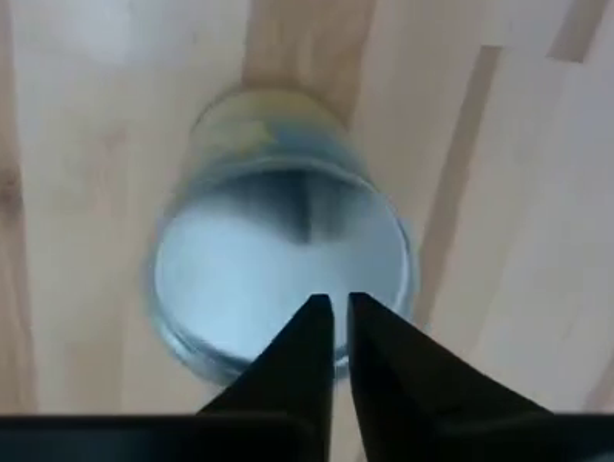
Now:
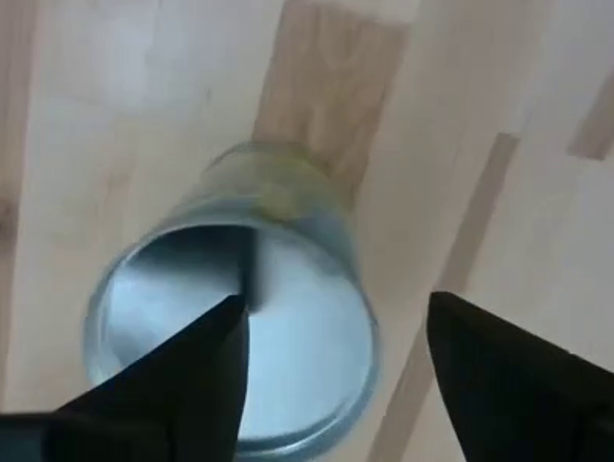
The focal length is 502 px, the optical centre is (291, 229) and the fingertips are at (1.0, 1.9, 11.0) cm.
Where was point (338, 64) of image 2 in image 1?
out of view
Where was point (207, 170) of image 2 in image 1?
[206, 114]
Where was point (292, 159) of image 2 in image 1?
[286, 94]
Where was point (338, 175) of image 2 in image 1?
[333, 103]
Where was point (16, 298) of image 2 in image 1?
[32, 265]
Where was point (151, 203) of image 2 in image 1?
[157, 154]
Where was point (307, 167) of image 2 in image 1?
[302, 100]
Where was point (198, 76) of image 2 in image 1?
[183, 21]
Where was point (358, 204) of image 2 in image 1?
[354, 131]
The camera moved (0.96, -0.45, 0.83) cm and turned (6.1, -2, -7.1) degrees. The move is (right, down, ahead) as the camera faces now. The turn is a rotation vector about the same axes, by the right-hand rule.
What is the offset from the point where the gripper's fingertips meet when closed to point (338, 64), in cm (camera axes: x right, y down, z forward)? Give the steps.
Match in image 1: out of view, so can't triangulate
Depth ≈ 18.7 cm
Right of the camera = (x - centre x) × depth / focal length = (338 - 291) × 18.7 / 502 = 1.8 cm
Down from the camera = (y - centre y) × depth / focal length = (64 - 229) × 18.7 / 502 = -6.1 cm
Offset = (right, down, depth) - fingertips = (1.8, -6.1, 18.7) - (1.0, 1.9, 11.0) = (0.8, -8.0, 7.7) cm
Between the fingers? no
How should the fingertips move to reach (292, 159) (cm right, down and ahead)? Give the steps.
Match in image 1: (286, 94)
Lens distortion: small
Without the rotation = (286, 94) rotated by (-6.1, 2, 7.1) degrees = (317, 151)
Shift in x = 317 - 292 = 25 px
Pixels from centre = 317 - 291 = 26 px
Depth = (focal length × move right - pixels from centre × move ahead) / shift = (502 × 0.96 - 26 × 0.83) / 25 = (481.92 - 21.58) / 25 = 460.34 / 25 = 18.4 cm
Right of the camera = (x - centre x) × depth / focal length = (292 - 291) × 18.4 / 502 = 0.0 cm
Down from the camera = (y - centre y) × depth / focal length = (159 - 229) × 18.4 / 502 = -2.6 cm
Offset = (right, down, depth) - fingertips = (0.0, -2.6, 18.4) - (1.0, 1.9, 11.0) = (-1.0, -4.5, 7.4) cm
Between the fingers? no
